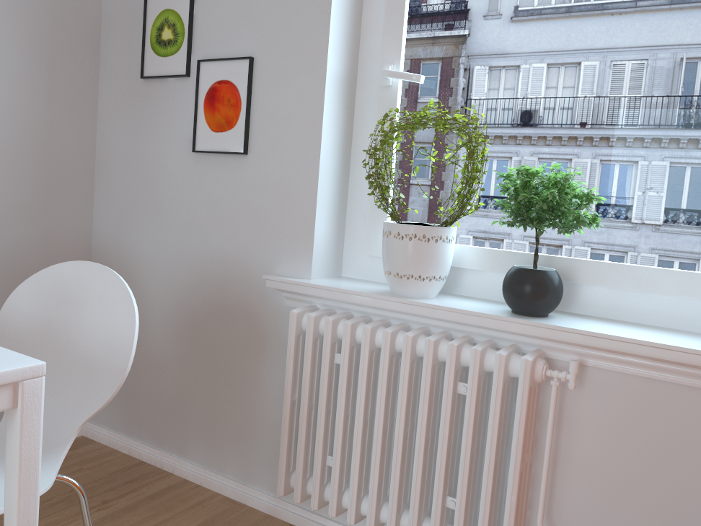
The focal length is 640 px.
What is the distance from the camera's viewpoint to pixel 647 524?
1.56 meters

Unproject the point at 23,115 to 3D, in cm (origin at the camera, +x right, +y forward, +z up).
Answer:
(-118, 228, 54)

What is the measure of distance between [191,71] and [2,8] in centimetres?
67

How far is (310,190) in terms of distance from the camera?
79.5 inches

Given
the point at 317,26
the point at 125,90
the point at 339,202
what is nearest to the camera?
the point at 317,26

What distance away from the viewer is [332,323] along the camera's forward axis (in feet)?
6.06

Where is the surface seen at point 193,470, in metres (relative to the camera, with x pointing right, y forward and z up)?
(-0.57, 2.34, -0.76)

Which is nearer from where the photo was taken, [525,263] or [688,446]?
[688,446]

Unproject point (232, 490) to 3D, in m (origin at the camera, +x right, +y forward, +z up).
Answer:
(-0.41, 2.23, -0.79)

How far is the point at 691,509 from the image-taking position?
1509 mm

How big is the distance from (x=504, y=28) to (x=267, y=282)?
3.43ft

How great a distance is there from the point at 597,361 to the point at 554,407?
155mm

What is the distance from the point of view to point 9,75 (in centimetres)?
222

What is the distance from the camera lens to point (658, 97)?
65.0 inches

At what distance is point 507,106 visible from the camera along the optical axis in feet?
6.08

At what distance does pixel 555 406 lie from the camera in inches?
62.5

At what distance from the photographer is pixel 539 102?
1.81 metres

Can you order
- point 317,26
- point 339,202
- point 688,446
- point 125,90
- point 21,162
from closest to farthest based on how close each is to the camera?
1. point 688,446
2. point 317,26
3. point 339,202
4. point 21,162
5. point 125,90

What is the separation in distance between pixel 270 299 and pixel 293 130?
559mm

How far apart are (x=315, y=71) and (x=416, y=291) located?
2.49ft

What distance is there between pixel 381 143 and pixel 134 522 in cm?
141

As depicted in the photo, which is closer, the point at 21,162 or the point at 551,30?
the point at 551,30
